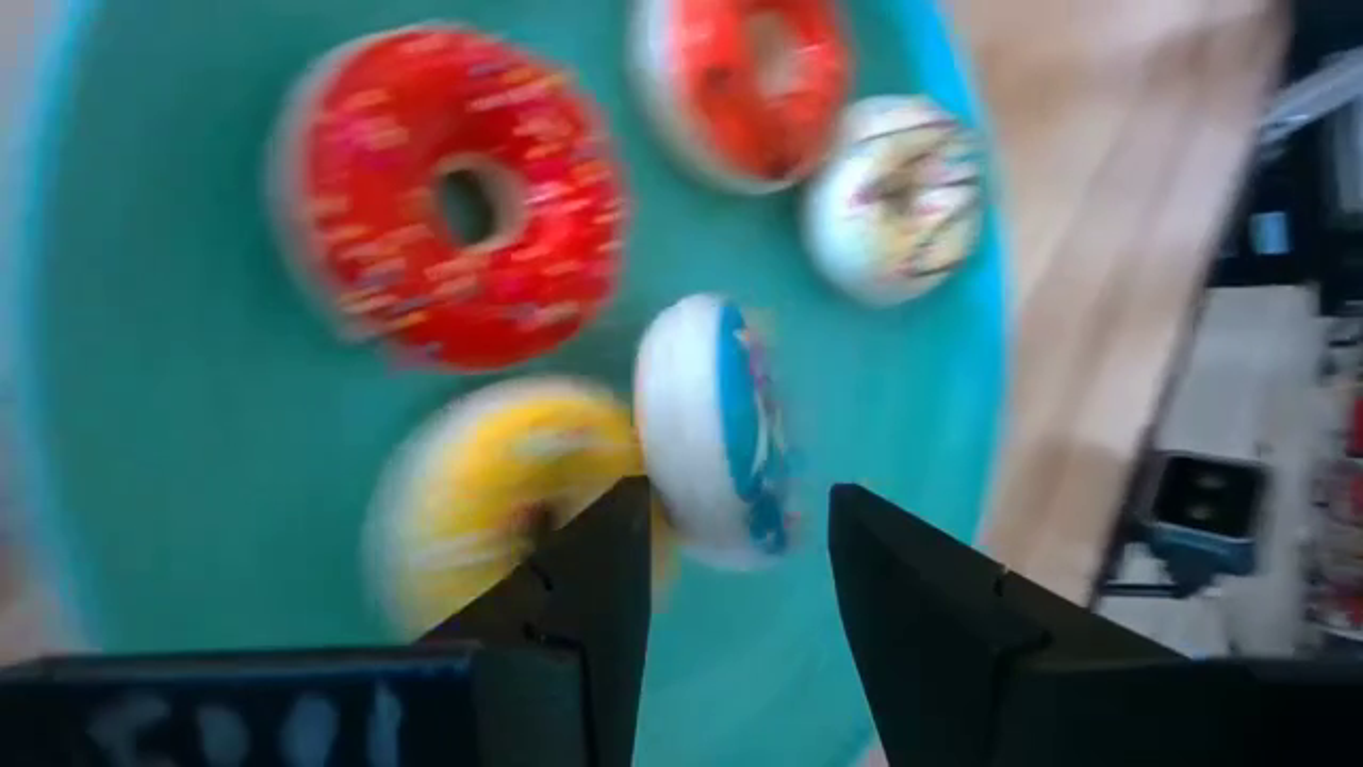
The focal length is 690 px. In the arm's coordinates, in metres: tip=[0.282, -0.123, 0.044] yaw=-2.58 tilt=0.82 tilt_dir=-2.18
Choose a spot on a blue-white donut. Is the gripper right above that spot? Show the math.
Blue-white donut: pixel (718, 433)
Going straight down, the gripper lands at: (647, 487)
Gap right in the image ~ -0.016 m (measured in the arm's xy plane; from this camera angle, the point appears right of the landing spot)
Gap up in the image ~ 0.014 m
Image right, in the arm's axes = (cos(yaw), sin(yaw)) = (cos(-2.58), sin(-2.58)) = (-0.846, -0.533)
Image up, in the arm's axes = (-sin(yaw), cos(yaw)) = (0.533, -0.846)
Move = gap right * image right + gap up * image up = -0.016 * (-0.846, -0.533) + 0.014 * (0.533, -0.846) = (0.021, -0.003) m
New position = tip + move = (0.282, -0.123) + (0.021, -0.003) = (0.303, -0.126) m
Distance to move = sqrt(0.021**2 + (-0.003)**2) = 0.021 m
Lined up (within 0.02 m)? 0.021 >= 0.02, so no
